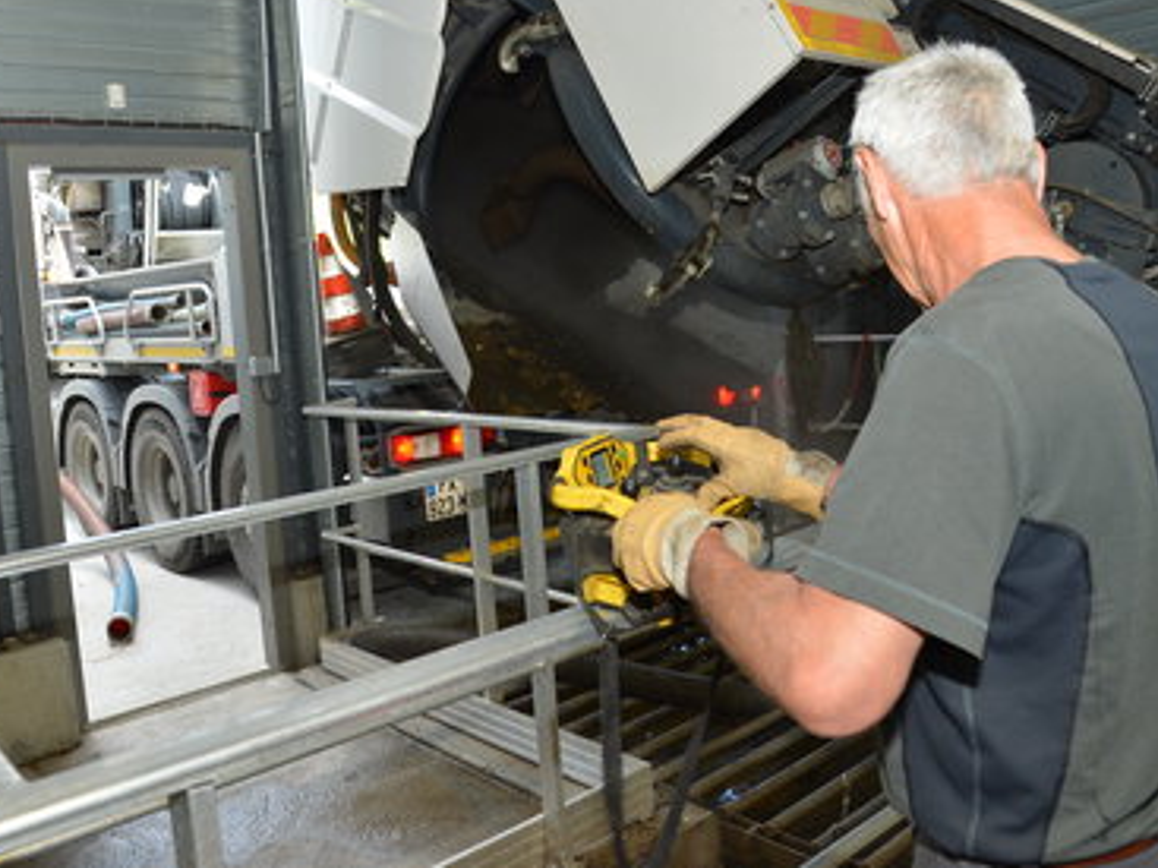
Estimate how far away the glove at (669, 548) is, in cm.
111.0
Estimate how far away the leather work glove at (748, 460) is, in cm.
121.0
